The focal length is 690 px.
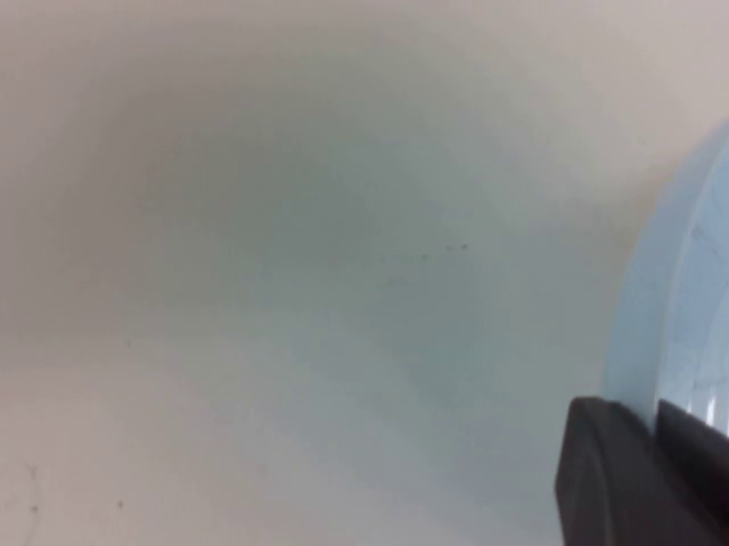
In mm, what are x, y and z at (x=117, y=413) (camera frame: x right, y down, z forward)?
(-64, 34, 179)

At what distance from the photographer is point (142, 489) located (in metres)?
0.175

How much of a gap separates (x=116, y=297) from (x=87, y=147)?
4.9cm

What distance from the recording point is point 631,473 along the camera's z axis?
8.9cm

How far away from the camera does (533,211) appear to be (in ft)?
0.883

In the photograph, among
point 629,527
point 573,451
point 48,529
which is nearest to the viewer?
point 629,527

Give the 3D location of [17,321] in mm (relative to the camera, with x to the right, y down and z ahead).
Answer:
(-91, 11, 182)

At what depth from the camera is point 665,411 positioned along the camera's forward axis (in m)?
0.108

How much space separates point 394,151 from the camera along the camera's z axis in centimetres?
25.3

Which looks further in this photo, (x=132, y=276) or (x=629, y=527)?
(x=132, y=276)

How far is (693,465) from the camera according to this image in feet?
0.317

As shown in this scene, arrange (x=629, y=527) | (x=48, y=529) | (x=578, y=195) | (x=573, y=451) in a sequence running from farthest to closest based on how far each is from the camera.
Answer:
(x=578, y=195) > (x=48, y=529) > (x=573, y=451) > (x=629, y=527)

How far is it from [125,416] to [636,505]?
0.135 metres

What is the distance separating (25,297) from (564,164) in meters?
0.205

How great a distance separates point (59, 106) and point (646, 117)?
24.8 cm

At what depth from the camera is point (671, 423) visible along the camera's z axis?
0.341ft

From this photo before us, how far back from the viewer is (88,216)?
0.196m

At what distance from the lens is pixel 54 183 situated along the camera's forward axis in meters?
0.200

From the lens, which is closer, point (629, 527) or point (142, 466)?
point (629, 527)

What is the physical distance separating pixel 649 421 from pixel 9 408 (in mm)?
148

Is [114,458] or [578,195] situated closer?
[114,458]

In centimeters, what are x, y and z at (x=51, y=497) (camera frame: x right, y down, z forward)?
(-7.5, 5.2, 16.7)
